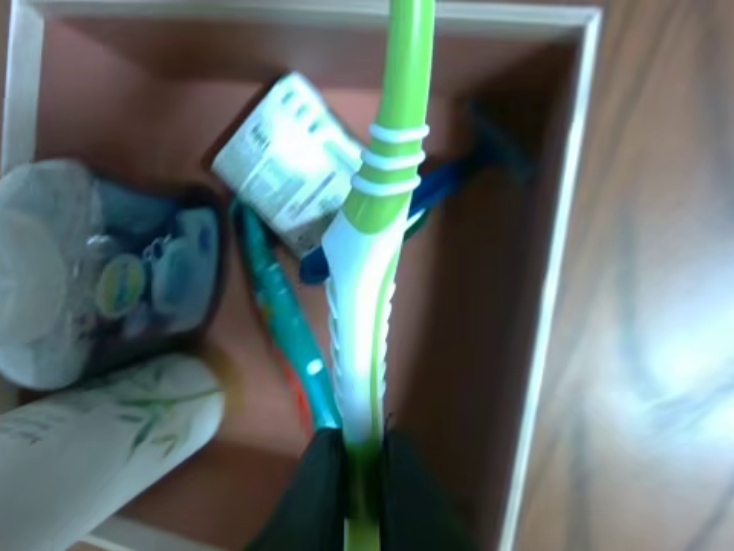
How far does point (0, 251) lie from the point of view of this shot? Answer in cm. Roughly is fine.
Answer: 13cm
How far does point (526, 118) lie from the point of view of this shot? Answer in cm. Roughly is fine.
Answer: 21cm
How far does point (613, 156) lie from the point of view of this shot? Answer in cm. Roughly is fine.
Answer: 22cm
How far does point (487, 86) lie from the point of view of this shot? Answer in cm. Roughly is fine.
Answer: 20cm
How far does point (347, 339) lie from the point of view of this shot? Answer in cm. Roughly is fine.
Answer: 8cm
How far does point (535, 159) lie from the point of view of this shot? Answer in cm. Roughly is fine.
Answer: 21cm
